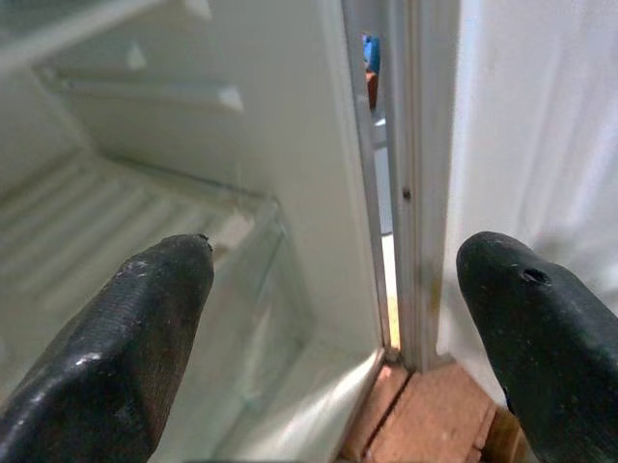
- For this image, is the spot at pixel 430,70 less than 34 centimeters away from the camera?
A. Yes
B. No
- A.
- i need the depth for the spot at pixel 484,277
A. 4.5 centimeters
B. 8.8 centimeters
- B.
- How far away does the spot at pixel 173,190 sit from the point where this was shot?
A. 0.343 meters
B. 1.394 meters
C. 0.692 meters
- A.
